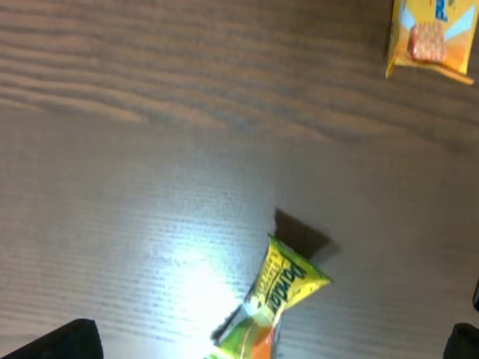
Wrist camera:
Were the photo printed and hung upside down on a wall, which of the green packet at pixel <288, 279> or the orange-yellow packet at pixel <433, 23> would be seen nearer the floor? The orange-yellow packet
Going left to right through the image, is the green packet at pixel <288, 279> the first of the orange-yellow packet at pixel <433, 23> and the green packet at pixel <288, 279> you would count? Yes
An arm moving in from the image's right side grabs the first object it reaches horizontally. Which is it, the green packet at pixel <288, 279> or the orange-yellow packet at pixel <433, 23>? The orange-yellow packet
